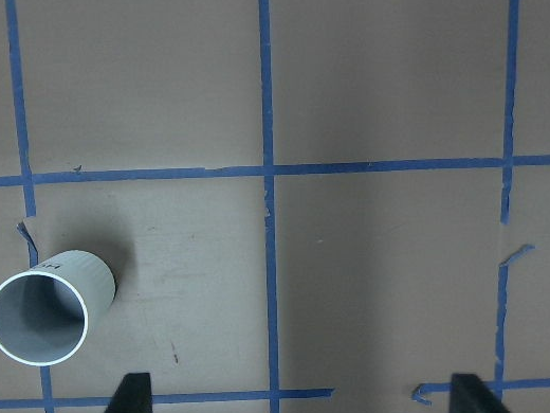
Input: What's the camera's distance to the tape lines near x=267, y=112? Answer in cm. Return JSON.
Output: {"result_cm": 47.7}
Input: What's the camera's distance to the cup near x=38, y=319? Answer in cm. Return JSON.
Output: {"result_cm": 46.0}
Input: What's the camera's distance to pixel x=194, y=291? Answer in cm. Return JSON.
Output: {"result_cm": 49.7}
